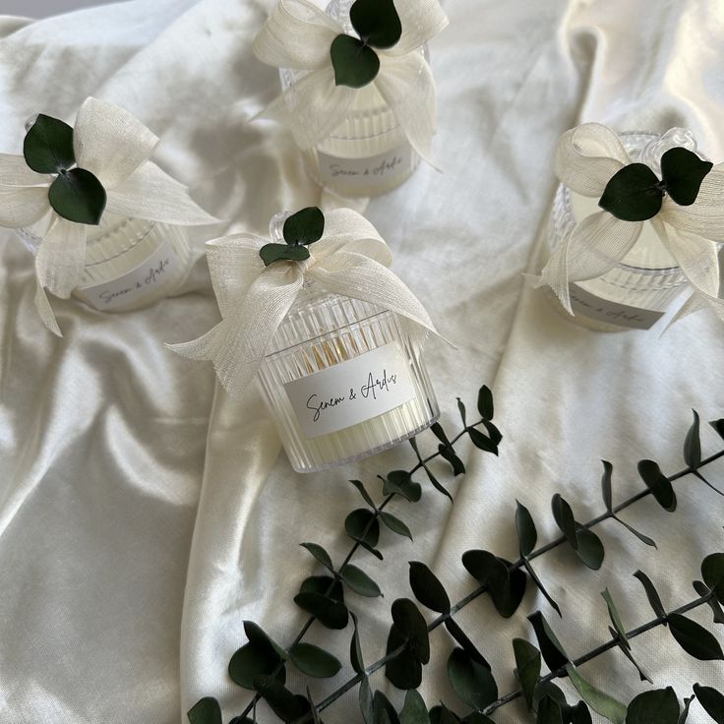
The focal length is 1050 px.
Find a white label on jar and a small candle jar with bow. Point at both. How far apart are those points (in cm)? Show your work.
White label on jar: at (351, 392), depth: about 44.4 cm
Small candle jar with bow: at (320, 336), depth: about 45.2 cm
Offset across the image: about 2.7 cm
Depth offset = 45.2 - 44.4 = 0.8 cm
Total distance = sqrt(offset across the image^2 + depth offset^2) = sqrt(2.7^2 + 0.8^2) = 2.8 cm
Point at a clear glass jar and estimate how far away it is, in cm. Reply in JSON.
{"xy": [343, 380], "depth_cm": 44.3}
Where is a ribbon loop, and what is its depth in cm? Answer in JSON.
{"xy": [280, 287], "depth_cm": 42.3}
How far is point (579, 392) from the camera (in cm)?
50.8
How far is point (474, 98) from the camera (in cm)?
55.8
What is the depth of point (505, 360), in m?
0.51
